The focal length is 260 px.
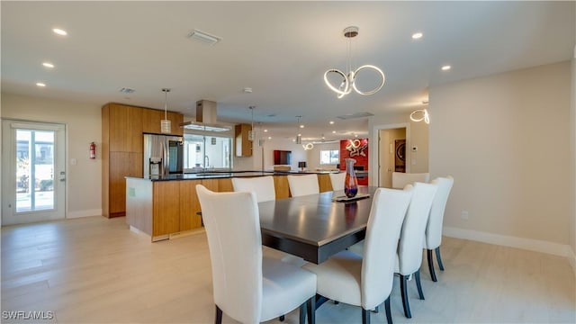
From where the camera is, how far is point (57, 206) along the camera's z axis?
5.32 metres

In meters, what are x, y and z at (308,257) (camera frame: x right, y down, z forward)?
(0.10, 0.48, 1.32)

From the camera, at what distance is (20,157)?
4949mm

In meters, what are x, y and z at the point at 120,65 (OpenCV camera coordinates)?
(-2.17, -1.25, 3.36)

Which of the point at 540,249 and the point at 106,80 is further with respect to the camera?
the point at 106,80

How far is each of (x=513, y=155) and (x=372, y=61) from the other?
2.38 meters

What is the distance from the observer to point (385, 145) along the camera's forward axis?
713cm

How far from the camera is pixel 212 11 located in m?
2.16

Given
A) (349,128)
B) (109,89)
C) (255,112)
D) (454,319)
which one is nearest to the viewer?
(454,319)

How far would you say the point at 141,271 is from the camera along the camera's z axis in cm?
274

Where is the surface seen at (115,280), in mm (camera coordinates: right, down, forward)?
(-1666, 1144, 2514)

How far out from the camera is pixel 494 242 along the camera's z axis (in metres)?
3.67

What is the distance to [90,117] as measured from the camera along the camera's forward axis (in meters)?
5.66

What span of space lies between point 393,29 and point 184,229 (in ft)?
12.7

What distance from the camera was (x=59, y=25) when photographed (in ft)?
7.84

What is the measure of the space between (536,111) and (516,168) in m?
0.79

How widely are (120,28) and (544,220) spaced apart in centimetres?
536

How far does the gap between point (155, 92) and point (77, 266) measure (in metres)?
3.00

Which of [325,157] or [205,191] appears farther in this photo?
[325,157]

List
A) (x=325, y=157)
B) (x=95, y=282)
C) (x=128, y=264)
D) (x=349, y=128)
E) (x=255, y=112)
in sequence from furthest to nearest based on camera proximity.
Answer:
(x=325, y=157) > (x=349, y=128) > (x=255, y=112) > (x=128, y=264) > (x=95, y=282)

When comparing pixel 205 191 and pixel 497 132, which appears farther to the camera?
pixel 497 132

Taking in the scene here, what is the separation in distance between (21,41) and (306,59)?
9.93ft

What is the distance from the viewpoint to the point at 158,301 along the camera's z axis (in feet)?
7.07
